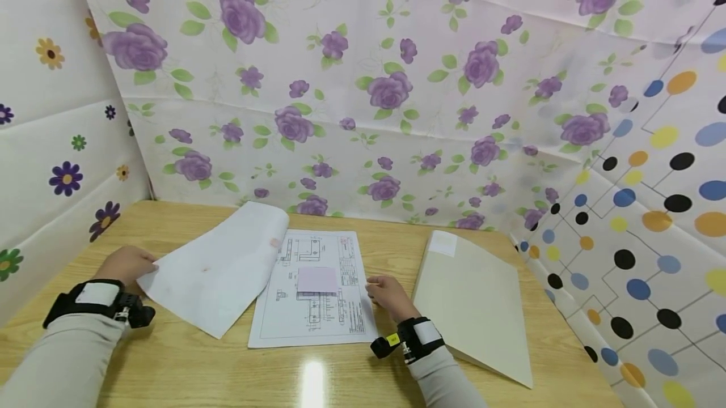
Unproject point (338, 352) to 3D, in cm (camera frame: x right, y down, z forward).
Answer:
(-4.5, 27.7, 46.9)

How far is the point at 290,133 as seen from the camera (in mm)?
601

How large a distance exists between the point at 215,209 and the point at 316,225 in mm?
250

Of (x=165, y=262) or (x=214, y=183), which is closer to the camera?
(x=165, y=262)

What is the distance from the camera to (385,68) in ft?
1.729

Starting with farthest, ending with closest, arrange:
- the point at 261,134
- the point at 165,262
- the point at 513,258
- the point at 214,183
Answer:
the point at 513,258
the point at 214,183
the point at 261,134
the point at 165,262

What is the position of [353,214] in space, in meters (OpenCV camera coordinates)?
(-0.032, 0.030, 0.769)

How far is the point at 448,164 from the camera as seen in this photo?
682 millimetres

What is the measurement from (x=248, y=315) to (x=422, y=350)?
29.9 centimetres

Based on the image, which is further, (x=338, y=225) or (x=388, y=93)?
(x=338, y=225)

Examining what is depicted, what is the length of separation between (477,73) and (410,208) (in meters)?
0.377

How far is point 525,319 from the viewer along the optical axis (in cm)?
59.7

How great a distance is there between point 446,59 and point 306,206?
0.482 meters

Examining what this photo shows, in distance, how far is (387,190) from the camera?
72.4cm

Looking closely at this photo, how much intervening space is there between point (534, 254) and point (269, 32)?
2.672 ft

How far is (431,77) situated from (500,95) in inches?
6.71

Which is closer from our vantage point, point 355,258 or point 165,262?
point 165,262

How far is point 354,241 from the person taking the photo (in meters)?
0.687

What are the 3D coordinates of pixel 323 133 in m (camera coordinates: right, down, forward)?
(-0.092, -0.173, 0.608)

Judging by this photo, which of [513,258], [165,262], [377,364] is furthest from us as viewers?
[513,258]

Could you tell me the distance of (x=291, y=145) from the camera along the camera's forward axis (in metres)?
0.621

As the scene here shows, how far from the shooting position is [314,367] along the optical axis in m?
0.440

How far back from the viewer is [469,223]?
0.819m
